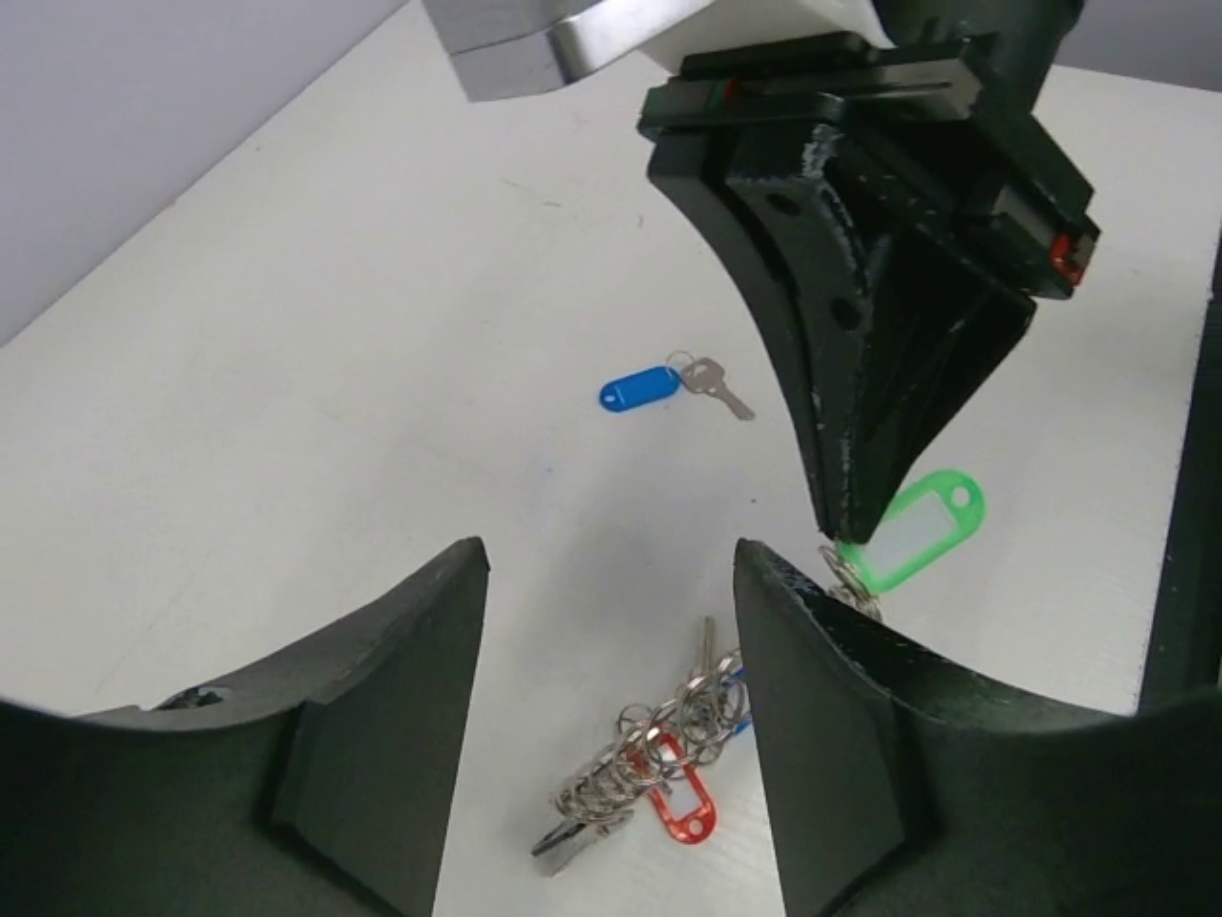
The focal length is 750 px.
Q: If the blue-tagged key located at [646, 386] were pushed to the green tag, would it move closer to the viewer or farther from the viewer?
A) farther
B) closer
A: B
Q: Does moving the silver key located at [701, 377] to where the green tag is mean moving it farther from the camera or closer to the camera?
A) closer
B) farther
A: A
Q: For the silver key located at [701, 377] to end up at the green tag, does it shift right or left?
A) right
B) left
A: A
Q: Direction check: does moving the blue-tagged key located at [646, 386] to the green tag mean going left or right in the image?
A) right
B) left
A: A
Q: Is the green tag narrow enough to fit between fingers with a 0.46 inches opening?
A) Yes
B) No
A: B
